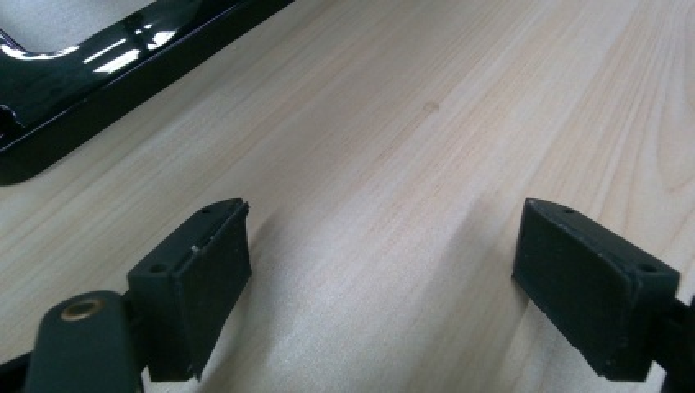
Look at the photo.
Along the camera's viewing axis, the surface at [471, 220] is 11.1 centimeters out.
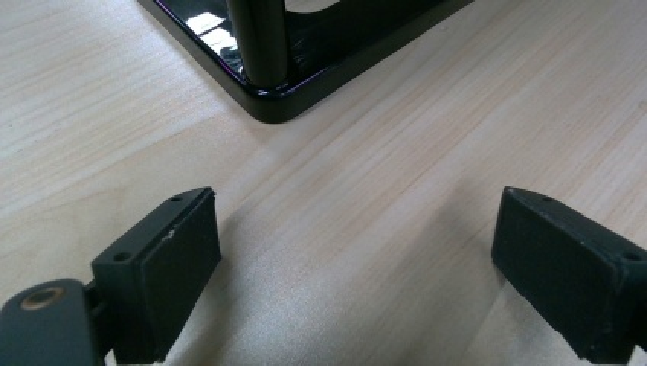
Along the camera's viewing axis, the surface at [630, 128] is 12.4 centimeters out.
